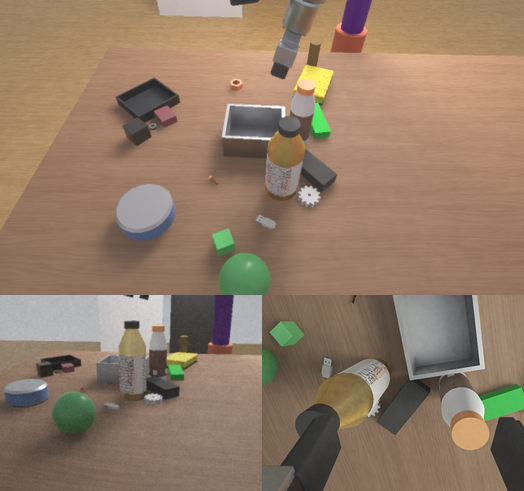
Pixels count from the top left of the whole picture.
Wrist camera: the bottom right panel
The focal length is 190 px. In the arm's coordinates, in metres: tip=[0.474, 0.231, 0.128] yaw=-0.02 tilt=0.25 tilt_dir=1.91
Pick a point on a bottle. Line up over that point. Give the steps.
Bottle: at (463, 411)
Going straight down, the gripper lands at: (427, 358)
Offset right in the picture: about 0.035 m
Offset up in the picture: about -0.023 m
Picture right, in the arm's axes = (cos(yaw), sin(yaw)) = (cos(-0.02), sin(-0.02)) = (1.000, -0.020)
Picture up, in the arm's axes = (-sin(yaw), cos(yaw)) = (0.020, 1.000)
Move = offset right * picture right + offset up * picture up = 0.035 * (1.000, -0.020) + (-0.023) * (0.020, 1.000) = (0.035, -0.024) m
New position = tip + move = (0.474, 0.231) + (0.035, -0.024) = (0.509, 0.207) m
Length of the move = sqrt(0.035^2 + (-0.024)^2) = 0.042 m
Already lined up (within 0.02 m)? 0.042 >= 0.02, so no
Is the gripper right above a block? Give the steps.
Block: at (403, 405)
Going straight down, the gripper lands at: (427, 358)
Offset right in the picture: about -0.033 m
Offset up in the picture: about -0.068 m
Picture right, in the arm's axes = (cos(yaw), sin(yaw)) = (cos(-0.02), sin(-0.02)) = (1.000, -0.020)
Picture up, in the arm's axes = (-sin(yaw), cos(yaw)) = (0.020, 1.000)
Move = offset right * picture right + offset up * picture up = -0.033 * (1.000, -0.020) + (-0.068) * (0.020, 1.000) = (-0.034, -0.067) m
New position = tip + move = (0.474, 0.231) + (-0.034, -0.067) = (0.440, 0.164) m
Length of the move = sqrt((-0.034)^2 + (-0.067)^2) = 0.075 m
Lined up (within 0.02 m)? 0.075 >= 0.02, so no
